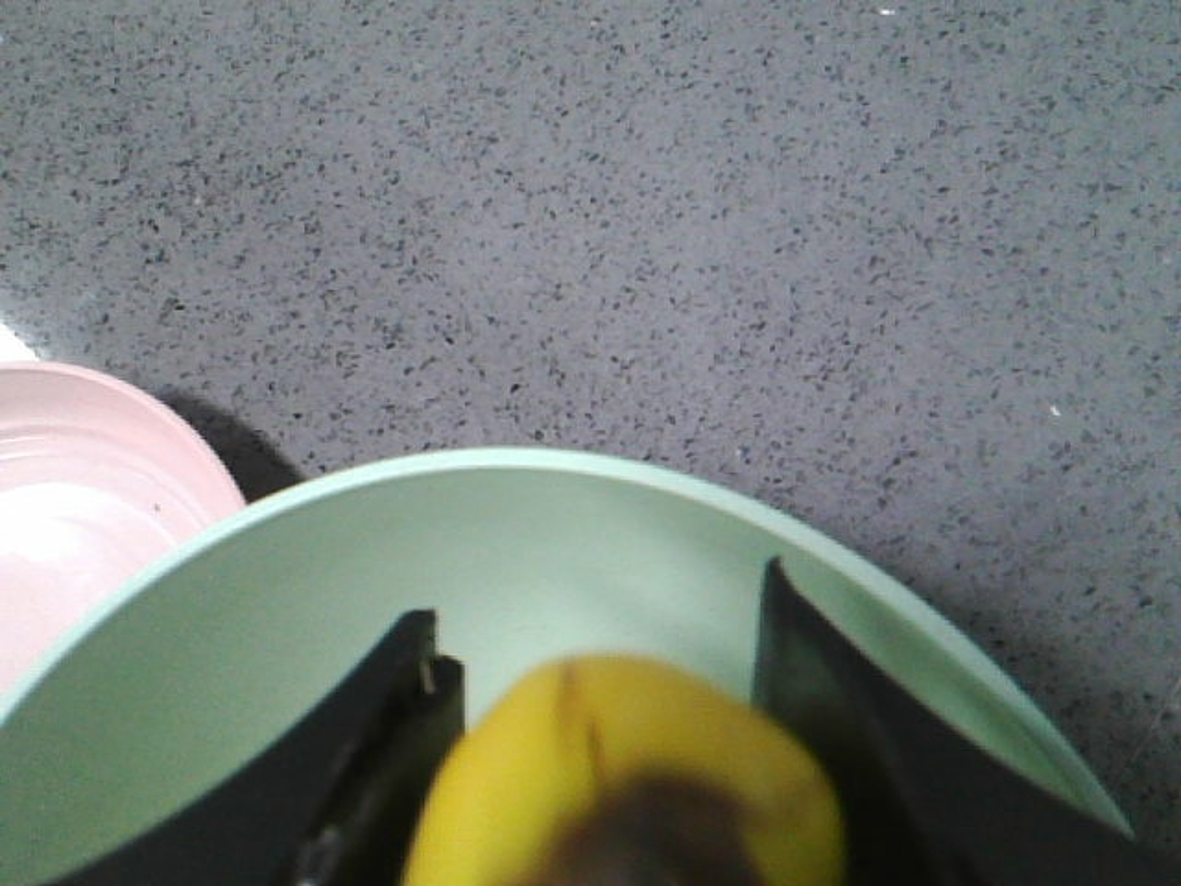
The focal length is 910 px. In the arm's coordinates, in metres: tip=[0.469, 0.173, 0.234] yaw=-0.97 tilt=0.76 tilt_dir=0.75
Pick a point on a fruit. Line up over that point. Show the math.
Fruit: pixel (628, 778)
Spot straight below the gripper: (607, 671)
Error right in the image ≈ 0.007 m
Error up in the image ≈ -0.013 m
Image right, in the arm's axes = (cos(yaw), sin(yaw)) = (cos(-0.97), sin(-0.97)) = (0.565, -0.825)
Image up, in the arm's axes = (-sin(yaw), cos(yaw)) = (0.825, 0.565)
Move = error right × image right + error up × image up = 0.007 × (0.565, -0.825) + (-0.013) × (0.825, 0.565) = (-0.007, -0.013) m
Target = tip + move = (0.469, 0.173) + (-0.007, -0.013) = (0.462, 0.160) m
Distance to move = √((-0.007)² + (-0.013)²) = 0.015 m
Lined up already (within 0.02 m)? 0.015 < 0.02, so yes
